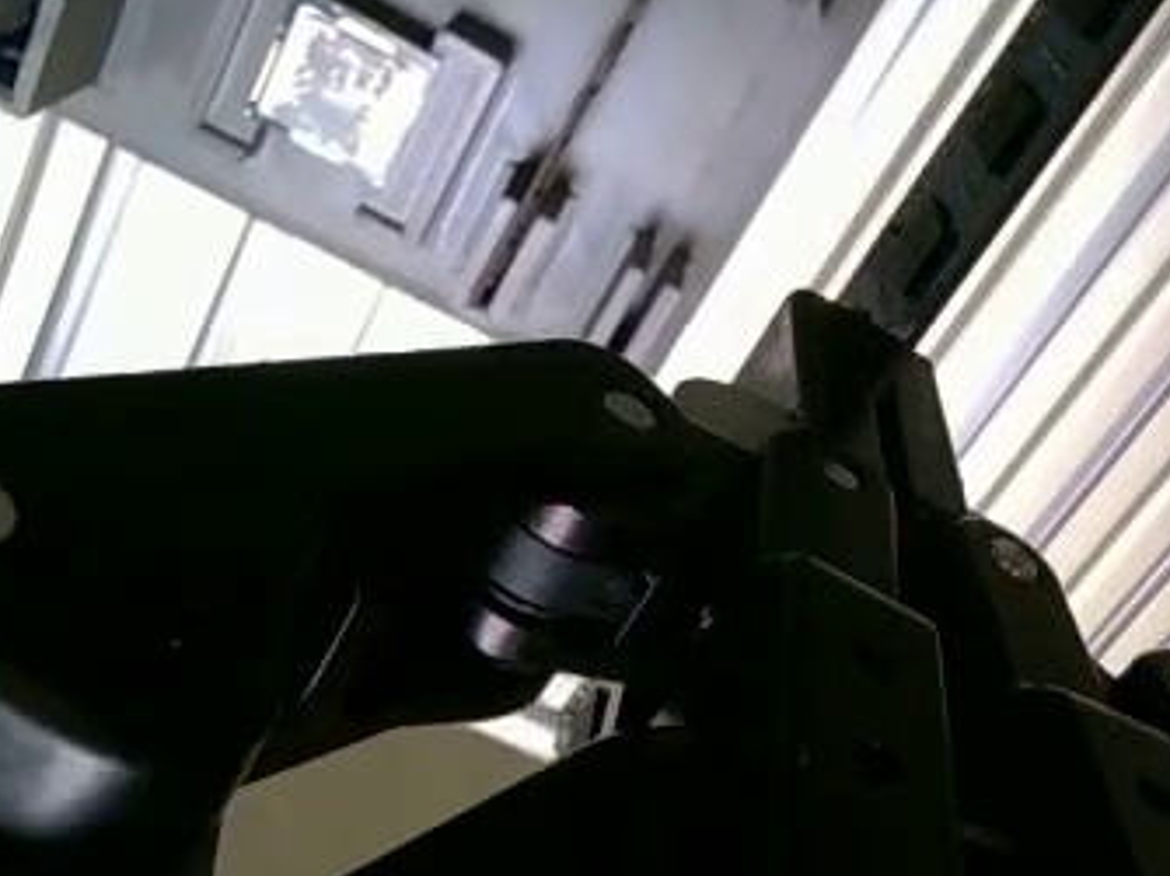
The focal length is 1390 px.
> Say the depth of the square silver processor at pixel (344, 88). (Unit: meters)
0.335 m
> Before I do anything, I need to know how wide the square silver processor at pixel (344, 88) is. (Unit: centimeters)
3.8 cm
